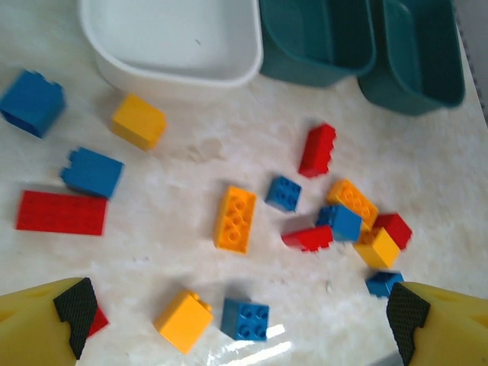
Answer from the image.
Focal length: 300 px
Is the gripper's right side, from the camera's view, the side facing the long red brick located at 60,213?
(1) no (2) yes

1

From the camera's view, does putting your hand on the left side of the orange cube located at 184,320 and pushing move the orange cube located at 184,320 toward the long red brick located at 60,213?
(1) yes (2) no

2

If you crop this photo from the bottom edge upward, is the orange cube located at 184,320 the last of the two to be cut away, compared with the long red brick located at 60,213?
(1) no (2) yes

1

